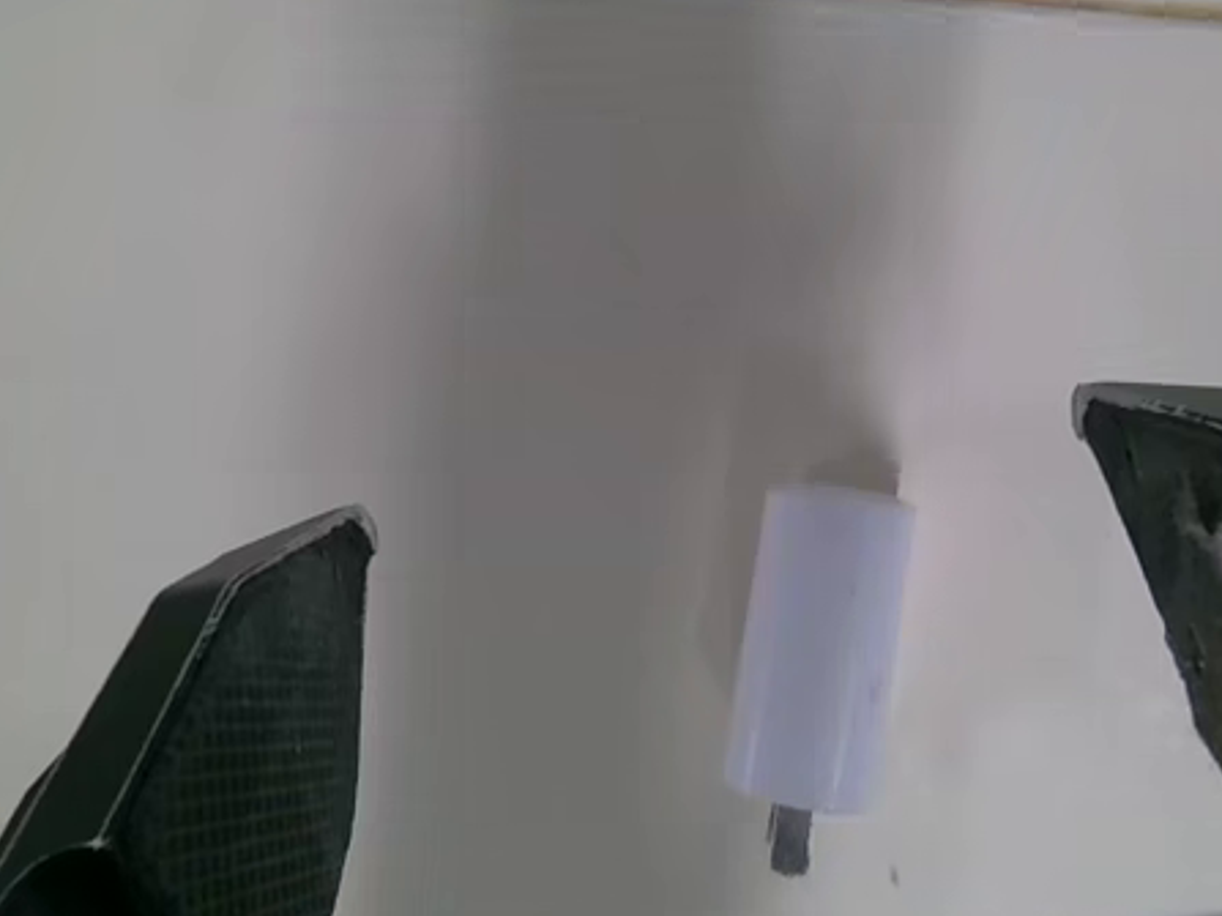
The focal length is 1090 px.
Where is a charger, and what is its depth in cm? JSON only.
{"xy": [829, 652], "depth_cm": 18.5}
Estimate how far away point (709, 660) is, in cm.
18.9
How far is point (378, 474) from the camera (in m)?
0.206
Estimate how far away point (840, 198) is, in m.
0.194
